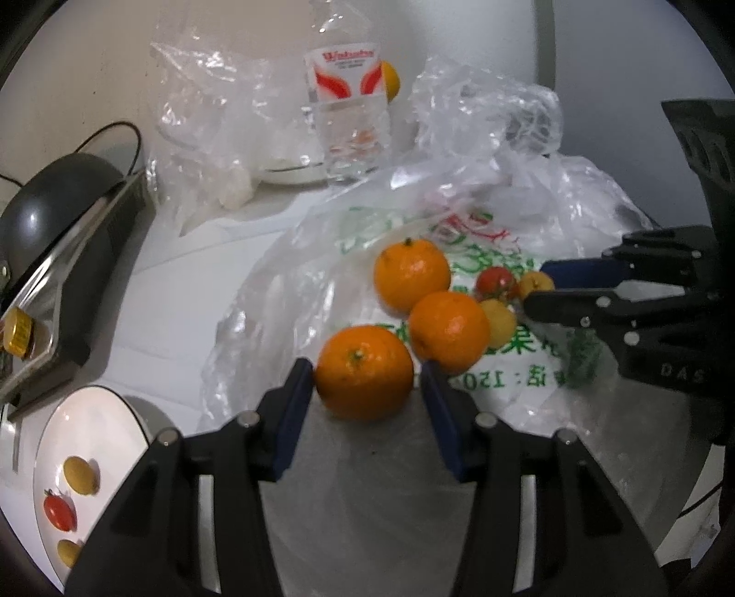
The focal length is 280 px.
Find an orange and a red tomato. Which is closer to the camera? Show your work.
Orange: pixel (363, 376), depth ~ 10.5 cm
Red tomato: pixel (496, 283), depth ~ 14.7 cm
Comparison: 10.5 < 14.7
Closer to the camera: orange
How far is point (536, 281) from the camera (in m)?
0.139
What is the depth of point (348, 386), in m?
0.105
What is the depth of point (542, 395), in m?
0.121
